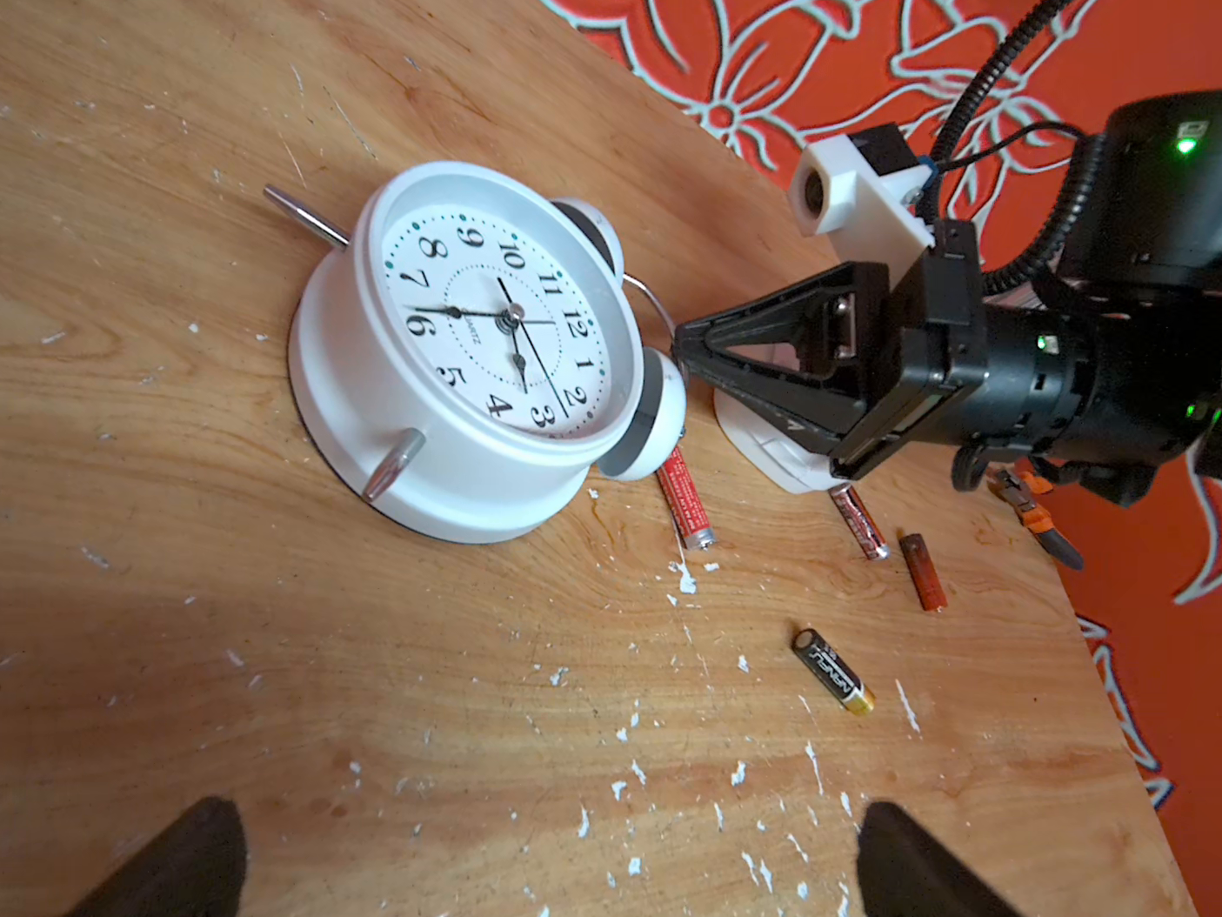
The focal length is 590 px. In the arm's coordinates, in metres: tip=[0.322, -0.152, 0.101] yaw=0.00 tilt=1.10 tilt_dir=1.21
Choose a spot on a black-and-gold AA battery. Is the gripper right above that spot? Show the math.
Black-and-gold AA battery: at (812, 650)
Where the gripper would land: (381, 840)
Offset right in the picture ≈ 0.197 m
Offset up in the picture ≈ 0.077 m
Picture right, in the arm's axes = (cos(yaw), sin(yaw)) = (cos(0.00), sin(0.00)) = (1.000, 0.000)
Picture up, in the arm's axes = (-sin(yaw), cos(yaw)) = (0.000, 1.000)
Move = offset right × picture right + offset up × picture up = 0.197 × (1.000, 0.000) + 0.077 × (0.000, 1.000) = (0.197, 0.077) m
Goal = tip + move = (0.322, -0.152) + (0.197, 0.077) = (0.519, -0.075) m
Length of the move = √(0.197² + 0.077²) = 0.212 m
Lined up (within 0.02 m)? 0.212 ≥ 0.02, so no
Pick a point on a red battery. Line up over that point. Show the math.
Red battery: at (697, 533)
Where the gripper would land: (381, 840)
Offset right in the picture ≈ 0.122 m
Offset up in the picture ≈ 0.114 m
Picture right, in the arm's axes = (cos(yaw), sin(yaw)) = (cos(0.00), sin(0.00)) = (1.000, 0.000)
Picture up, in the arm's axes = (-sin(yaw), cos(yaw)) = (0.000, 1.000)
Move = offset right × picture right + offset up × picture up = 0.122 × (1.000, 0.000) + 0.114 × (0.000, 1.000) = (0.122, 0.114) m
Goal = tip + move = (0.322, -0.152) + (0.122, 0.114) = (0.444, -0.038) m
Length of the move = √(0.122² + 0.114²) = 0.167 m
Lined up before moving (within 0.02 m)? 0.167 ≥ 0.02, so no
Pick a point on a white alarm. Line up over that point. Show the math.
White alarm: at (470, 359)
Where the gripper would land: (381, 840)
Offset right in the picture ≈ -0.006 m (measured parallel to the ground, though from here the point appears right of the landing spot)
Offset up in the picture ≈ 0.123 m
Picture right, in the arm's axes = (cos(yaw), sin(yaw)) = (cos(0.00), sin(0.00)) = (1.000, 0.000)
Picture up, in the arm's axes = (-sin(yaw), cos(yaw)) = (0.000, 1.000)
Move = offset right × picture right + offset up × picture up = -0.006 × (1.000, 0.000) + 0.123 × (0.000, 1.000) = (-0.006, 0.123) m
Goal = tip + move = (0.322, -0.152) + (-0.006, 0.123) = (0.316, -0.029) m
Length of the move = √((-0.006)² + 0.123²) = 0.123 m
Lined up before moving (within 0.02 m)? 0.123 ≥ 0.02, so no
